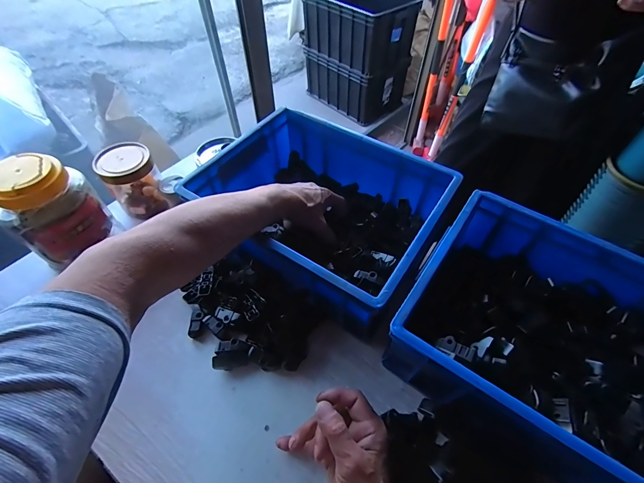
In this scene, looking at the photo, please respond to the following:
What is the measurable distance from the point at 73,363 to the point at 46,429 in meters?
0.039

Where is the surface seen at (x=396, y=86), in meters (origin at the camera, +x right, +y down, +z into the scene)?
(0.483, -0.995, 2.073)

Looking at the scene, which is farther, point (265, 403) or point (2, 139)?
point (2, 139)

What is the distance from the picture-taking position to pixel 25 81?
1.034m

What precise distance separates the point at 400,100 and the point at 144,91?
1757mm

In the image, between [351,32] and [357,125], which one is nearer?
[351,32]

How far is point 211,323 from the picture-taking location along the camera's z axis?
45.6 cm

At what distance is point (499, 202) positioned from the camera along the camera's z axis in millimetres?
444

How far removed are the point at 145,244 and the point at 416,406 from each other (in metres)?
0.365

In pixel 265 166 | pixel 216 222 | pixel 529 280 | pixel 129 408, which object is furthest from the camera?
pixel 265 166

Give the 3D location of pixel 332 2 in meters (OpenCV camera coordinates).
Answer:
(0.062, -1.317, 1.795)

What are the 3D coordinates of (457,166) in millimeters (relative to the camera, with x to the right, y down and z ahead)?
(433, -238, 1016)

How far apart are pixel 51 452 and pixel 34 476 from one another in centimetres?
1.2

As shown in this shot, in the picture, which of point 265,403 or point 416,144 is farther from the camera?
point 416,144

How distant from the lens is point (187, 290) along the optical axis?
486 mm

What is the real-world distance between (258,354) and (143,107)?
2.290 m

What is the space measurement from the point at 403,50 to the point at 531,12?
1310mm

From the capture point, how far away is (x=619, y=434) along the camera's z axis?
33.1cm

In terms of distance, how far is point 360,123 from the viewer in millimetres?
2103

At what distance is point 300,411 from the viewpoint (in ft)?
1.326

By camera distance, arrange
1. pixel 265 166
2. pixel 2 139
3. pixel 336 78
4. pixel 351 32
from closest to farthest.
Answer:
pixel 265 166, pixel 2 139, pixel 351 32, pixel 336 78

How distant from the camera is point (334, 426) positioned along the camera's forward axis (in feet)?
1.033

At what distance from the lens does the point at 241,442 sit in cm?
38.3
